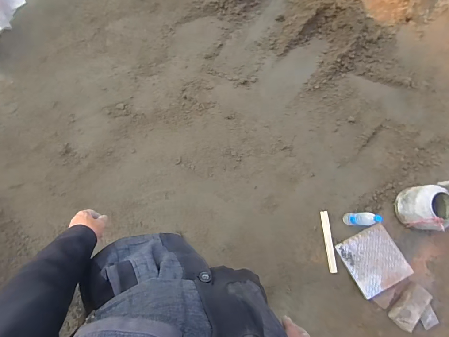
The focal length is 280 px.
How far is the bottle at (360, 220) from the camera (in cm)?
144.1
